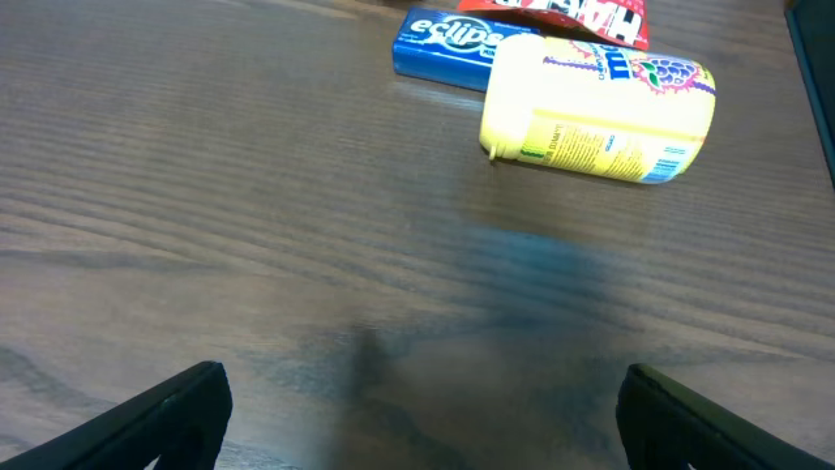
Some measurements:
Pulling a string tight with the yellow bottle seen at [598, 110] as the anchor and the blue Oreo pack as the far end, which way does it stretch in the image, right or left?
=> Left.
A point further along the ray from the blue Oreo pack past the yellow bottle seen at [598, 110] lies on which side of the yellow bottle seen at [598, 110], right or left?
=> Right.
